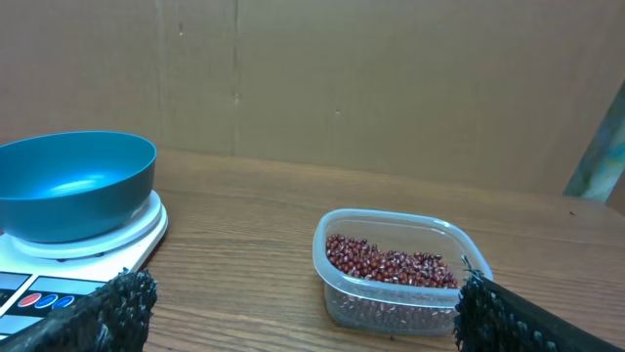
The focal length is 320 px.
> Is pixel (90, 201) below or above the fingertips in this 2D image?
above
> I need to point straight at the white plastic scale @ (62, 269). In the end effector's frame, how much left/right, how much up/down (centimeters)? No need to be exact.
left: 24 cm, down: 14 cm
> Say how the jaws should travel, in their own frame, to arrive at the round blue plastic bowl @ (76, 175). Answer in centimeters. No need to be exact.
left: 30 cm, down: 10 cm, forward: 29 cm
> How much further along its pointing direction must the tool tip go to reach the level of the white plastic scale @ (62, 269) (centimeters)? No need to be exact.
16 cm
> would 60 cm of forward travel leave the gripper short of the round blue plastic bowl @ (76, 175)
no
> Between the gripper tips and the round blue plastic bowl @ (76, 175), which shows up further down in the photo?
the gripper tips
